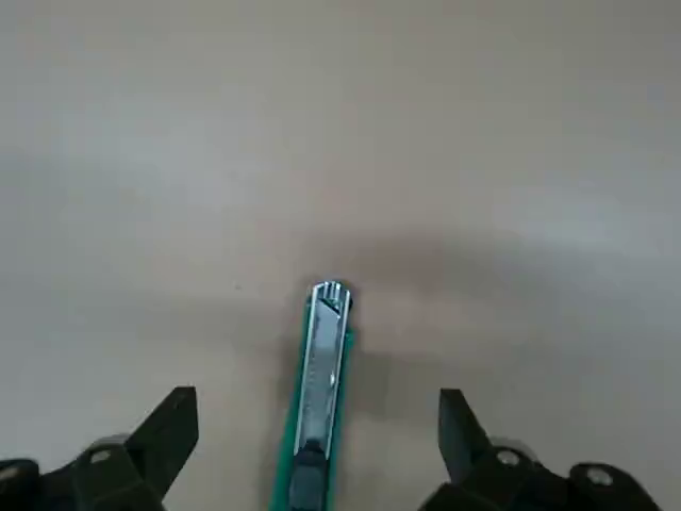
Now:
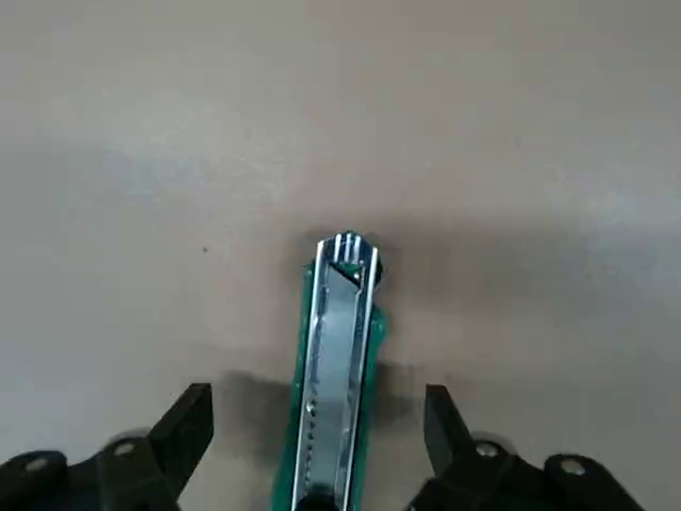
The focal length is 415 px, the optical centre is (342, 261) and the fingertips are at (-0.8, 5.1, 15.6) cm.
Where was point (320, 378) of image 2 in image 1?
[314, 368]
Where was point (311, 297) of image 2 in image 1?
[308, 321]
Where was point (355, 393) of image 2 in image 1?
[336, 380]
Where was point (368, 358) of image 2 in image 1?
[344, 358]
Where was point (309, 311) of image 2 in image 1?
[307, 330]
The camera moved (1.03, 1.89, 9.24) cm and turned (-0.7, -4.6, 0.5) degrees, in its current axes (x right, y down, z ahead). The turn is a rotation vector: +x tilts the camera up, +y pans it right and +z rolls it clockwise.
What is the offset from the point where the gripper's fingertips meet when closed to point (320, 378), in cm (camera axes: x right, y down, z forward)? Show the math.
Match in image 1: (314, 368)
Lens distortion: small
Without the rotation = (314, 368) rotated by (0.7, 4.6, -0.5) degrees = (348, 362)
Disparity in x = 348 - 320 = 28 px
Pixels from centre = 348 - 342 = 6 px
Depth = (focal length * move right - pixels from centre * move ahead) / disparity = (415 * 1.03 - 6 * 9.24) / 28 = (427.45 - 55.44) / 28 = 372.01 / 28 = 13.3 cm
Right of the camera = (x - centre x) * depth / focal length = (320 - 342) * 13.3 / 415 = -0.7 cm
Down from the camera = (y - centre y) * depth / focal length = (378 - 261) * 13.3 / 415 = 3.7 cm
From the fingertips = (right, down, depth) - fingertips = (-0.7, 3.7, 13.3) - (-0.8, 5.1, 15.6) = (0.1, -1.4, -2.3) cm
Would the fingertips close on that exact spot? maybe
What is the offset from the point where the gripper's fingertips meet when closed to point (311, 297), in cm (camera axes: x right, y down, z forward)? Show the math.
Match in image 1: (308, 321)
Lens distortion: small
Without the rotation = (308, 321) rotated by (0.7, 4.6, -0.5) degrees = (342, 316)
Disparity in x = 342 - 311 = 31 px
Pixels from centre = 342 - 342 = 0 px
Depth = (focal length * move right - pixels from centre * move ahead) / disparity = (415 * 1.03 - 0 * 9.24) / 31 = (427.45 - 0) / 31 = 427.45 / 31 = 13.8 cm
Right of the camera = (x - centre x) * depth / focal length = (311 - 342) * 13.8 / 415 = -1.0 cm
Down from the camera = (y - centre y) * depth / focal length = (297 - 261) * 13.8 / 415 = 1.2 cm
From the fingertips = (right, down, depth) - fingertips = (-1.0, 1.2, 13.8) - (-0.8, 5.1, 15.6) = (-0.2, -3.9, -1.8) cm
Would the fingertips close on that exact spot? no
